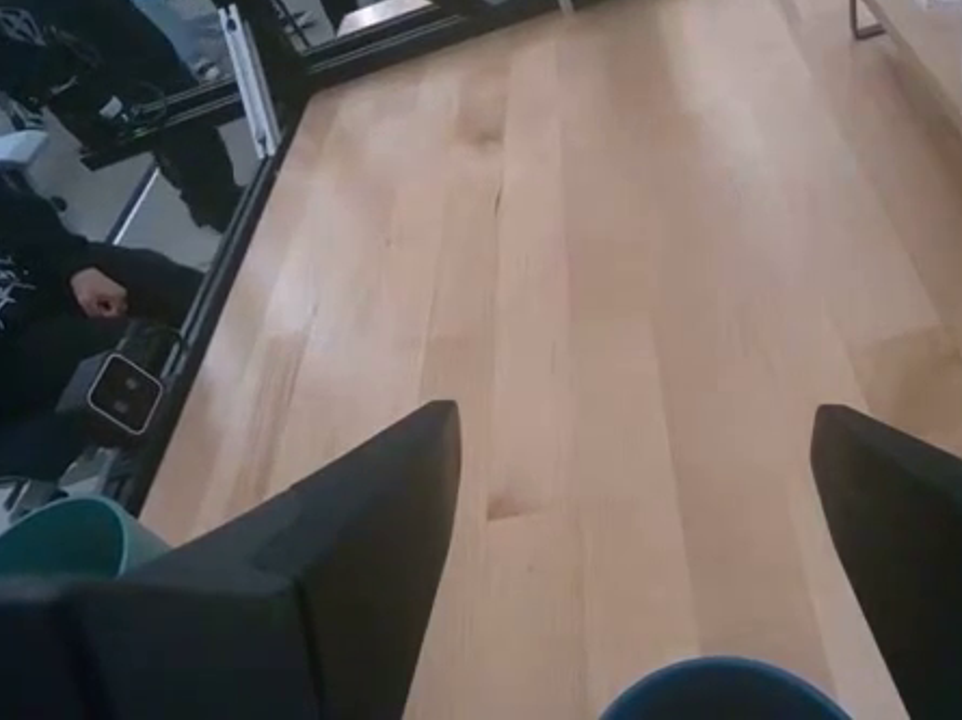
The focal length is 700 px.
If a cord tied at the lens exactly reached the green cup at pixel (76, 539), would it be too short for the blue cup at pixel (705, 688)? no
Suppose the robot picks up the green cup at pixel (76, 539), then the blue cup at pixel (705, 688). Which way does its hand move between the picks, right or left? right
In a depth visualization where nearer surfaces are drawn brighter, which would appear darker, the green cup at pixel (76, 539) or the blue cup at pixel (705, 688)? the green cup
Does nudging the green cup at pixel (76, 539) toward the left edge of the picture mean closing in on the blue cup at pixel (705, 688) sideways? no
